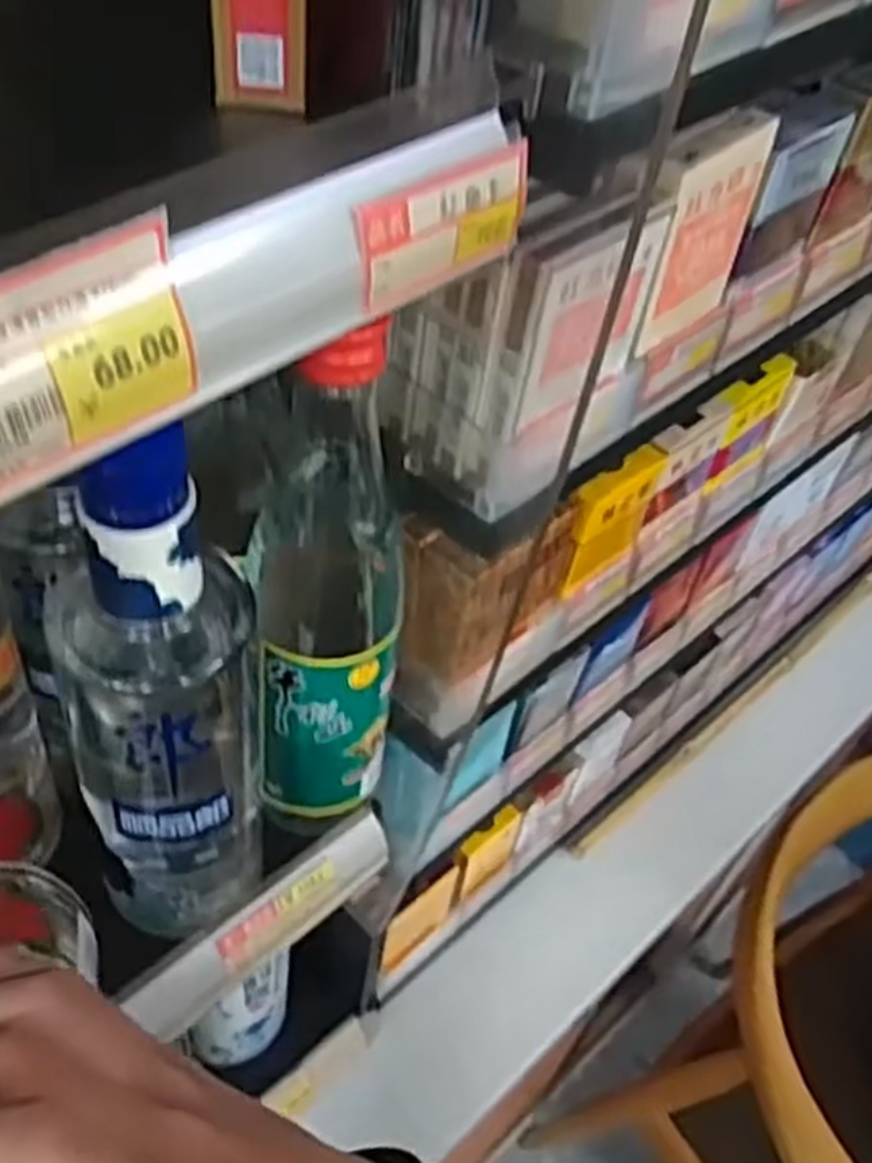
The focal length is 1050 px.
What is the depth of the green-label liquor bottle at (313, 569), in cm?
40.2
